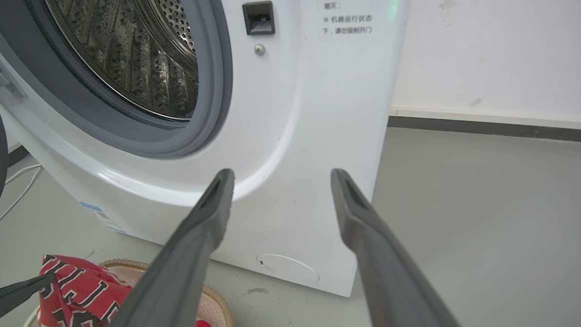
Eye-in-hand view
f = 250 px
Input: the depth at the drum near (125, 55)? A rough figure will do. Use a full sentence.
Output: The estimated depth of the drum near (125, 55) from the camera is 54 centimeters.
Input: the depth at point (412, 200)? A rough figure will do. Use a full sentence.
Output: The estimated depth of point (412, 200) from the camera is 63 centimeters.
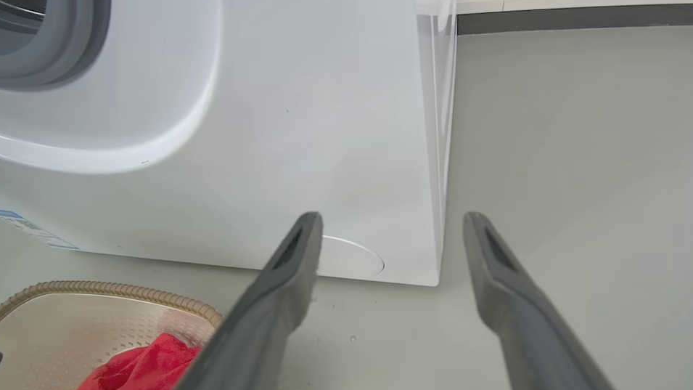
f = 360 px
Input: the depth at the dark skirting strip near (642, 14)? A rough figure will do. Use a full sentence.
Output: The estimated depth of the dark skirting strip near (642, 14) from the camera is 61 centimeters.
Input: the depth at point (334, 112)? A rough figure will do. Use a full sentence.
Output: The estimated depth of point (334, 112) from the camera is 22 centimeters.
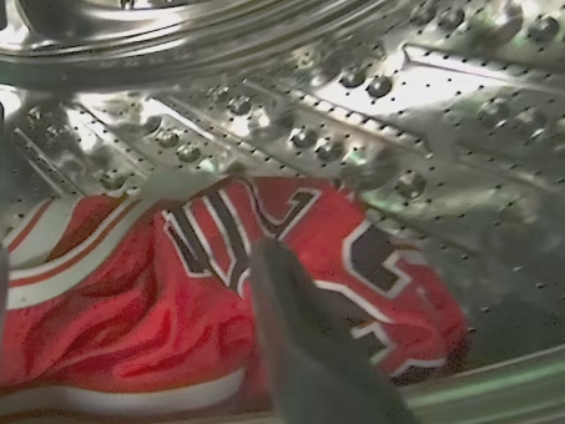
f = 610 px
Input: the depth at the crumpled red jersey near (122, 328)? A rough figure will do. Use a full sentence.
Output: The estimated depth of the crumpled red jersey near (122, 328) from the camera is 20 centimeters.
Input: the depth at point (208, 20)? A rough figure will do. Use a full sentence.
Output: The estimated depth of point (208, 20) from the camera is 40 centimeters.
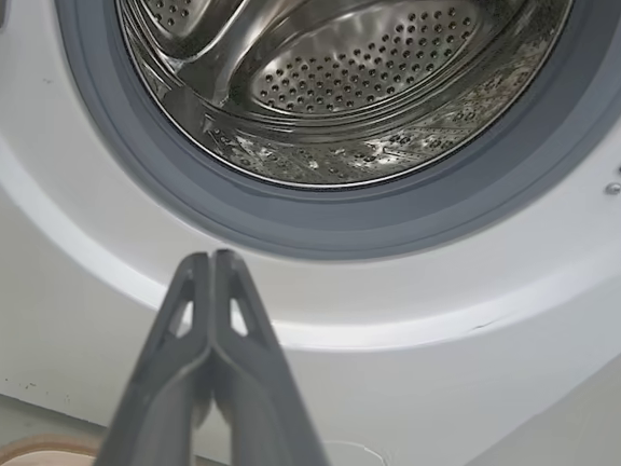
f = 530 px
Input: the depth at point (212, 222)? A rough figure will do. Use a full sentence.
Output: The estimated depth of point (212, 222) from the camera is 39 centimeters.
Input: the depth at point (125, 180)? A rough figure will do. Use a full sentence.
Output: The estimated depth of point (125, 180) from the camera is 37 centimeters.
